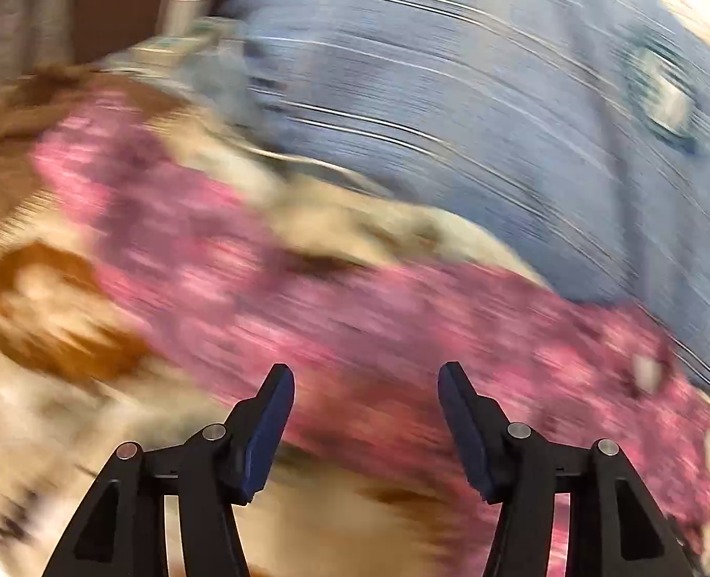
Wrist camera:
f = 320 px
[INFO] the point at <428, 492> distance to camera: 16.4 cm
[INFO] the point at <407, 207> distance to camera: 30.0 cm
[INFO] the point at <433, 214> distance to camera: 29.8 cm
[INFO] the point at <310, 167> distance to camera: 29.8 cm
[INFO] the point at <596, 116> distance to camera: 22.5 cm
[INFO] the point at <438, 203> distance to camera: 29.9 cm
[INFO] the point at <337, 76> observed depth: 26.6 cm
